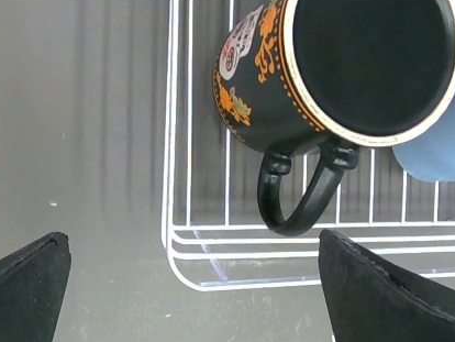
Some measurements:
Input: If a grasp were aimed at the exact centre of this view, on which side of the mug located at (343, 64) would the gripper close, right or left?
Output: left
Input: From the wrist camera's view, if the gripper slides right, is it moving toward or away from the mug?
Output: toward
